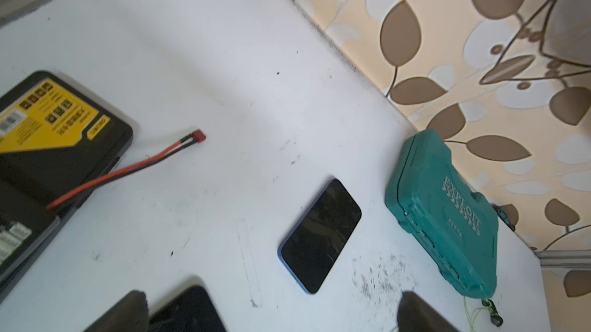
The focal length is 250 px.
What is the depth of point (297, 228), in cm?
32.0
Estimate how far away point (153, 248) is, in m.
0.241
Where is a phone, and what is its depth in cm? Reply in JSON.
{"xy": [310, 250], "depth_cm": 32.0}
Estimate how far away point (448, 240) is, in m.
0.406
